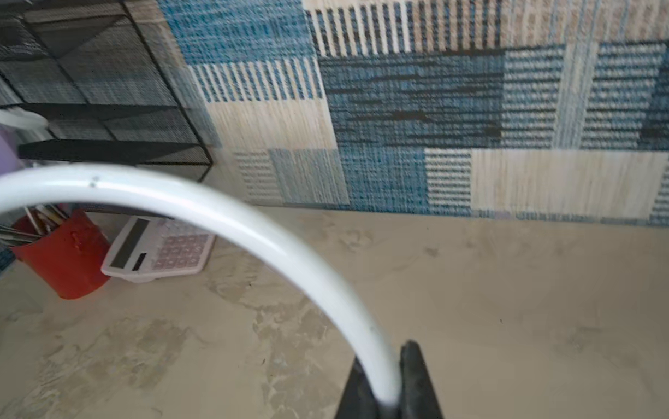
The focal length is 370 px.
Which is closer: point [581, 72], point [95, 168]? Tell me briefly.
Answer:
It's point [95, 168].
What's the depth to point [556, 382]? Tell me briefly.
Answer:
The camera is 15.3 inches from point [556, 382].
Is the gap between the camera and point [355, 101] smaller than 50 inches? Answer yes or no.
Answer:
Yes.
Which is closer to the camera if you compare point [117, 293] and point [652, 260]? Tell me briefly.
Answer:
Point [652, 260] is nearer the lens.
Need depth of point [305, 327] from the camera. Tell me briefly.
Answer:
Somewhere near 20.3 inches.
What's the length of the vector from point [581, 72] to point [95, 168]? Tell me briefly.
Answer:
approx 19.1 inches
